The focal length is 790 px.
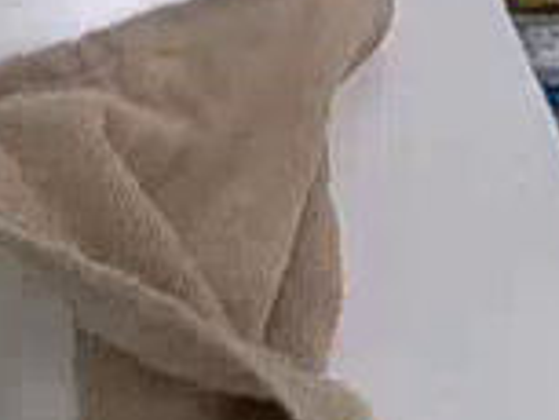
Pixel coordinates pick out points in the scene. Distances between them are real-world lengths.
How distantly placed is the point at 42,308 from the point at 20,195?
41mm

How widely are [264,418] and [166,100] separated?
133 millimetres

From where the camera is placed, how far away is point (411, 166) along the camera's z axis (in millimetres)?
406

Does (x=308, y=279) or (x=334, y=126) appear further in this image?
(x=334, y=126)

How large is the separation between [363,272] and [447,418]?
76mm

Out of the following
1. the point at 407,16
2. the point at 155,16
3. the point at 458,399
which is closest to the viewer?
the point at 155,16

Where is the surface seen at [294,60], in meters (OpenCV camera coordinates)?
(0.006, -0.069, 0.366)

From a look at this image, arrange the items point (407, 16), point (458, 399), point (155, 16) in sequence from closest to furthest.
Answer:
point (155, 16) < point (458, 399) < point (407, 16)

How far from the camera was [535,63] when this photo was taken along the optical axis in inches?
78.78

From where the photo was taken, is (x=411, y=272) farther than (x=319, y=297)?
Yes

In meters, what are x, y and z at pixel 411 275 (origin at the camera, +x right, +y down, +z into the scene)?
(0.061, 0.031, 0.380)

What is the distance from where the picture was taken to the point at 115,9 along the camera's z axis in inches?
12.69

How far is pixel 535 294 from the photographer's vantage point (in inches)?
17.11

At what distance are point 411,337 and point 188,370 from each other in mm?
127

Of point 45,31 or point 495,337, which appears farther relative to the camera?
point 495,337

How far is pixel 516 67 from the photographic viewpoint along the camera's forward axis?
49.4 centimetres

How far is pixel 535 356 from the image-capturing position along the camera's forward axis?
0.418 metres

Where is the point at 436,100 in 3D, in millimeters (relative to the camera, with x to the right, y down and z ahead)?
(83, -59, 434)

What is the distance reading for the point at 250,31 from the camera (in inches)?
14.20

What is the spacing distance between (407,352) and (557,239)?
0.148m

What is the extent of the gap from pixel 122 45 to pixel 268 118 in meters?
0.071

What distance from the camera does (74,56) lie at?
0.303 metres

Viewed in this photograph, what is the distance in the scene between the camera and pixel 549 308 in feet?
1.435
